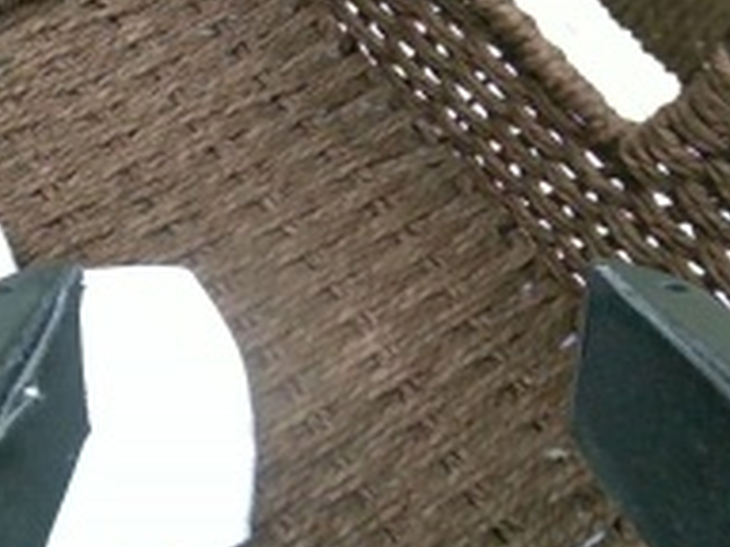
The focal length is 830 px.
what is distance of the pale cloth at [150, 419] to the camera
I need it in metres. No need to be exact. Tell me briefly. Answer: The pale cloth at [150, 419] sits 0.20 meters from the camera.
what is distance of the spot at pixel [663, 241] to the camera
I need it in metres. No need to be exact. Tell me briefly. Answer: The spot at pixel [663, 241] sits 0.22 meters from the camera.
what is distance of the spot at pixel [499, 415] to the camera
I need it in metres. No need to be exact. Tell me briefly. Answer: The spot at pixel [499, 415] sits 0.25 meters from the camera.
